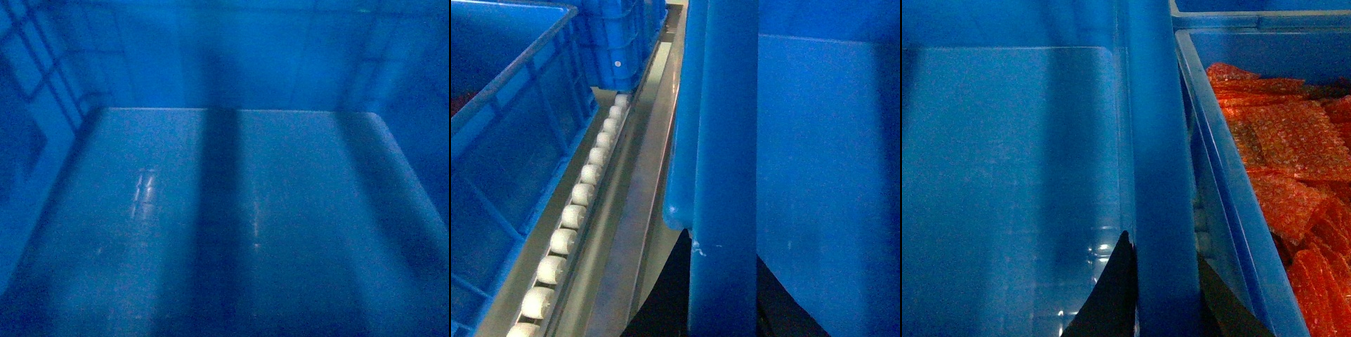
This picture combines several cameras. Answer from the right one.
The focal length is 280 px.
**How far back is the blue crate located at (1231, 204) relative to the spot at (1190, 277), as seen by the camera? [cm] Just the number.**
10.7

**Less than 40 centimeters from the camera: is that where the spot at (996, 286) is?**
yes

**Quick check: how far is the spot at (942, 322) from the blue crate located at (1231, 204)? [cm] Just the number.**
21.0

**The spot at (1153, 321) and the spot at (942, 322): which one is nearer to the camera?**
spot at (1153, 321)

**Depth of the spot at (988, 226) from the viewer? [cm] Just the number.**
22.0

